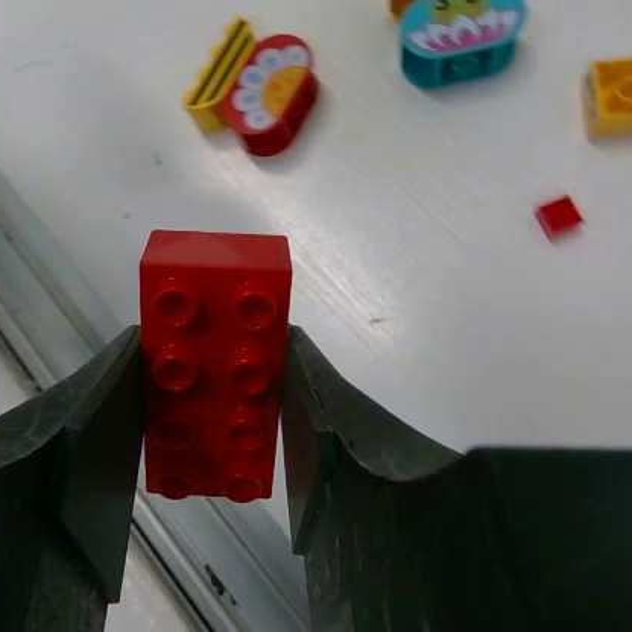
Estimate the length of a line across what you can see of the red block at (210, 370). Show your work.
Actual size ~ 6.1 cm
Edge pixels: (205, 494), (217, 234)
Apparent size = sqrt((217 - 205)**2 + (494 - 234)**2) = 260 px
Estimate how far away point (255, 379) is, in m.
0.129
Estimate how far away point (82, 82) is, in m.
0.397
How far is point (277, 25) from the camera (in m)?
0.370
